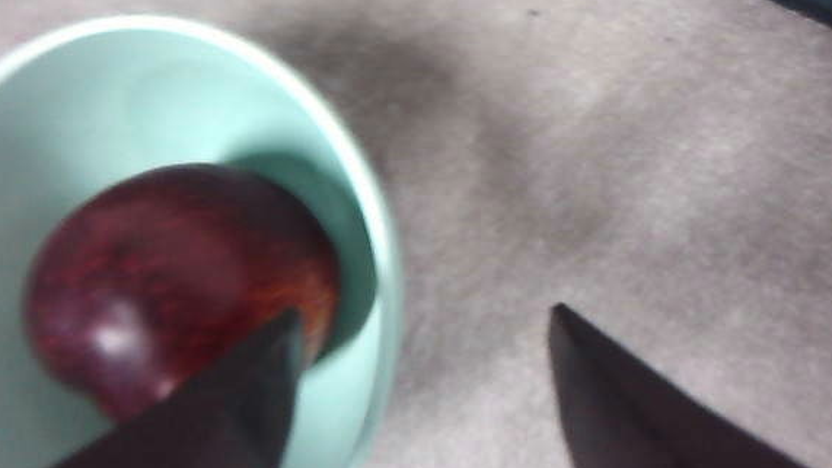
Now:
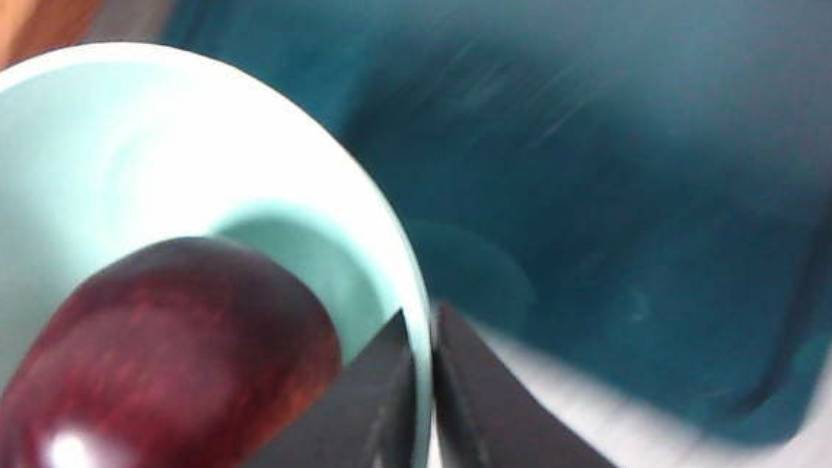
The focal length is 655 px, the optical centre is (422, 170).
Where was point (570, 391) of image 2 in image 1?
[782, 42]
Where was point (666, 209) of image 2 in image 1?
out of view
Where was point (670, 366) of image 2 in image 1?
out of view
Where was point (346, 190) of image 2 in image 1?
moved
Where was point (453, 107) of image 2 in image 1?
out of view
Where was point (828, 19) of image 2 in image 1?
out of view
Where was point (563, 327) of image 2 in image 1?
out of view
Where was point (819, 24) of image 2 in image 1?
out of view
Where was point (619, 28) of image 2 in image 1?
out of view
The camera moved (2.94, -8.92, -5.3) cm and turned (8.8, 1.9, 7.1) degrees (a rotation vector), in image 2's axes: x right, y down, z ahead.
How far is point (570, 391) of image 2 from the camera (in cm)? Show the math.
Match in image 1: (782, 42)
Lens distortion: small
With the camera's turn undone = (782, 42) rotated by (-8.8, -1.9, -7.1) degrees = (735, 105)
Parallax in y = 105 - 391 = -286 px
Pixels from centre = 105 - 170 = -65 px
Depth = (focal length × move down - pixels from centre × move ahead) / parallax = (655 × (-8.92) - (-65) × (-5.3)) / (-286) = (-5842.6 - 344.5) / (-286) = -6187.1 / (-286) = 21.6 cm
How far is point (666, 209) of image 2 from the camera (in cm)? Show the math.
Match in image 1: out of view, so can't triangulate
Depth by eye ≈ 21.8 cm
